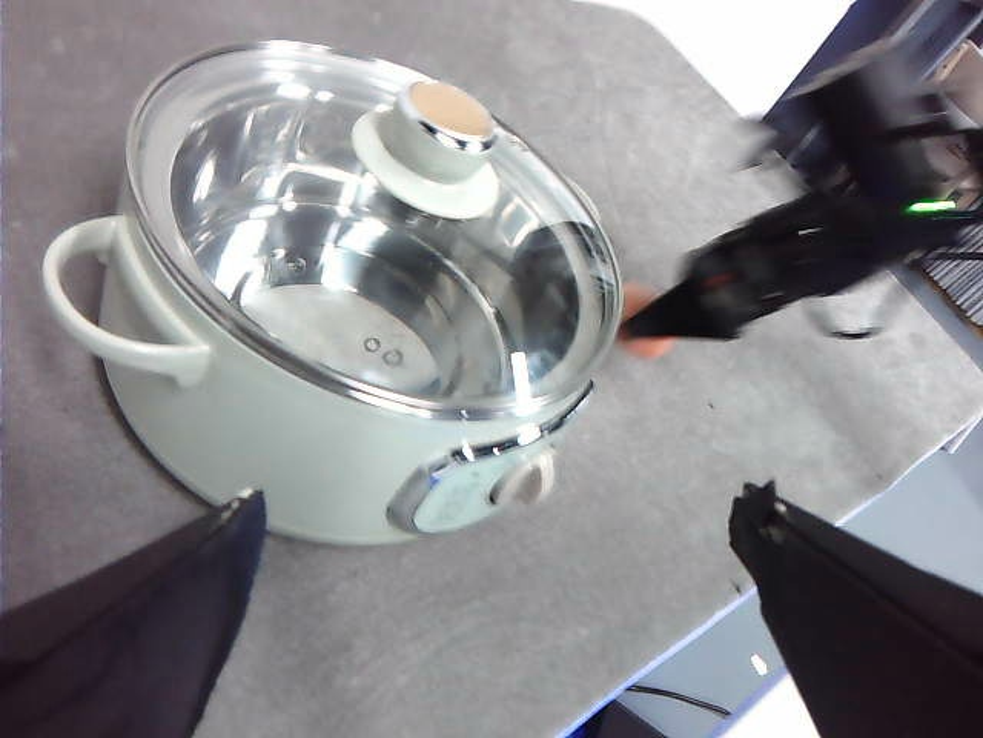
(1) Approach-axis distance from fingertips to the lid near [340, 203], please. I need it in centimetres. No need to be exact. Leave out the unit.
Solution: 31
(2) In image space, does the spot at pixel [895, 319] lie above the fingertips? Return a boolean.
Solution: true
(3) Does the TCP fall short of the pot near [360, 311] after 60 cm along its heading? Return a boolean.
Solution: false
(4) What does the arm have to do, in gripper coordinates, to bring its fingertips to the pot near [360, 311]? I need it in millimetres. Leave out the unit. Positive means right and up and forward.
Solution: -94, -53, 328
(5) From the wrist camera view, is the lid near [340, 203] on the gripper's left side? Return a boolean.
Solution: true
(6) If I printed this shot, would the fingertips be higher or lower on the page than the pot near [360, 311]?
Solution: lower
